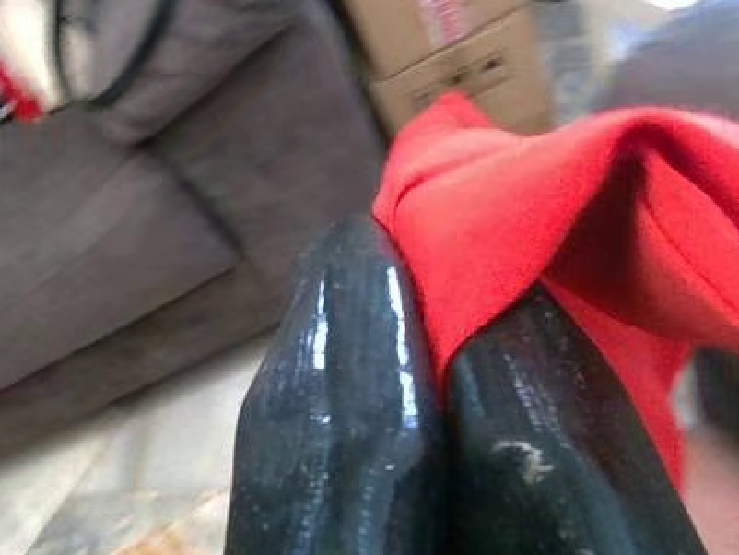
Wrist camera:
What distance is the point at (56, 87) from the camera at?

It's about 33.0 inches away.

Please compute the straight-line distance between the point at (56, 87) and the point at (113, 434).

21.7 inches or so.

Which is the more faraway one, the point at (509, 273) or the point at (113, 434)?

The point at (113, 434).

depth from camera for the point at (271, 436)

2.3 inches or so.

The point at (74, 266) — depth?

I'd say 33.8 inches.

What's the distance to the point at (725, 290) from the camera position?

Looks like 2.5 inches.

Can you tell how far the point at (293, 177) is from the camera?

Roughly 35.3 inches.

